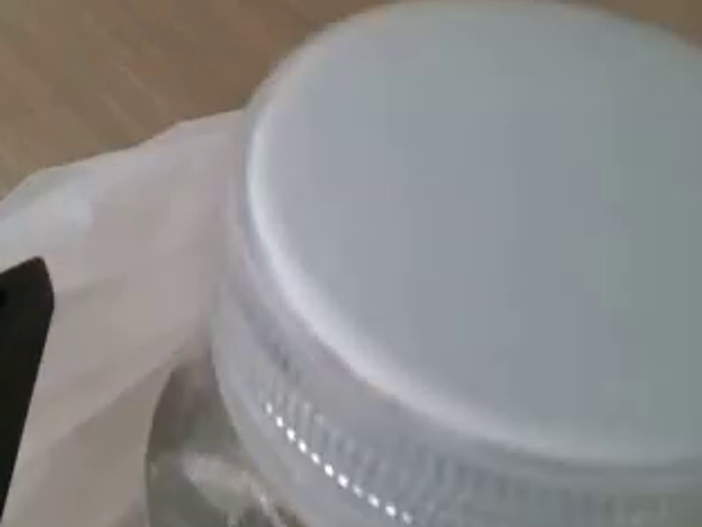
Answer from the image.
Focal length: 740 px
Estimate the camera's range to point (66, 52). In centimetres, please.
about 33.1 centimetres
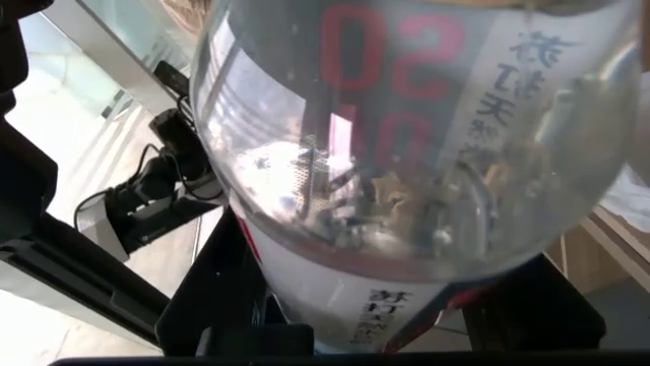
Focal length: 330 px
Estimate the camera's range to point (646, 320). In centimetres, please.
about 87.1 centimetres
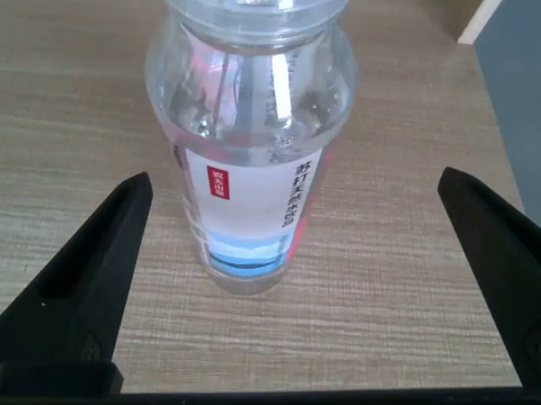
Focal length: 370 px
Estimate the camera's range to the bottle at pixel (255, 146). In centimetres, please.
about 8.9 centimetres
